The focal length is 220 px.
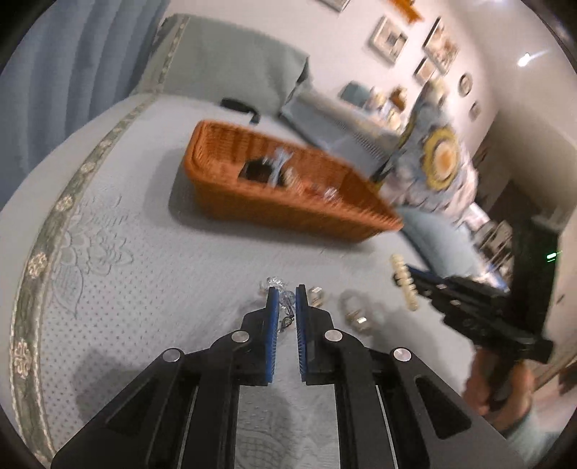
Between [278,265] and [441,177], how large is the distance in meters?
0.534

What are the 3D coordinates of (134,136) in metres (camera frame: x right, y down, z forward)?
(-0.283, -0.189, 0.305)

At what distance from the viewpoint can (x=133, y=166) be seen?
23.8cm

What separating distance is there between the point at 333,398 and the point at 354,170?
369 millimetres

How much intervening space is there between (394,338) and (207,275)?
202 millimetres

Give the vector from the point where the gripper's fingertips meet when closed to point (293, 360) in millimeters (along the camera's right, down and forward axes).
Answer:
(4, 57, 19)

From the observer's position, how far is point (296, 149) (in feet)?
1.172

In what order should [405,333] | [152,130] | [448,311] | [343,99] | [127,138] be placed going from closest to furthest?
[448,311] < [405,333] < [127,138] < [152,130] < [343,99]

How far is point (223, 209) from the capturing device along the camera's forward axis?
21.6cm

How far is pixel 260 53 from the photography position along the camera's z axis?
0.811m

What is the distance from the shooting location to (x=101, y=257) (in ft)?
0.446

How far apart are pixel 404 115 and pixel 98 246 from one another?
2.060m

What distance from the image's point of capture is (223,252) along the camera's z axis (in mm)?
203

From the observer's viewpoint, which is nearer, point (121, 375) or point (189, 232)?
point (121, 375)

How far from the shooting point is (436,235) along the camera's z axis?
453 millimetres

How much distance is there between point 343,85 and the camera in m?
1.228

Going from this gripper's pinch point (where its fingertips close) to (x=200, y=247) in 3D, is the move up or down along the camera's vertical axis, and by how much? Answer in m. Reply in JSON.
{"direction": "up", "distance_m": 0.027}

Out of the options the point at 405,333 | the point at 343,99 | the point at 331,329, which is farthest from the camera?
the point at 343,99

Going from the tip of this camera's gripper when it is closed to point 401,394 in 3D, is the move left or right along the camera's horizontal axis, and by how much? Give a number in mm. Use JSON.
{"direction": "right", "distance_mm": 35}

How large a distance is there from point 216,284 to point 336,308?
0.115 metres

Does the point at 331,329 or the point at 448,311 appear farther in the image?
the point at 448,311

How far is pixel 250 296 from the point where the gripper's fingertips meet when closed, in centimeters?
5.9

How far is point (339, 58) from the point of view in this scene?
106.7 centimetres

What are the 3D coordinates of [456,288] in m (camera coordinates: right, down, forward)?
(0.169, 0.049, 0.172)

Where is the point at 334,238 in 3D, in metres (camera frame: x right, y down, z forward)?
(0.063, 0.000, 0.300)

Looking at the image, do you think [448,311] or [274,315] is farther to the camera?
[448,311]

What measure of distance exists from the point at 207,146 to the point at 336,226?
0.709 feet
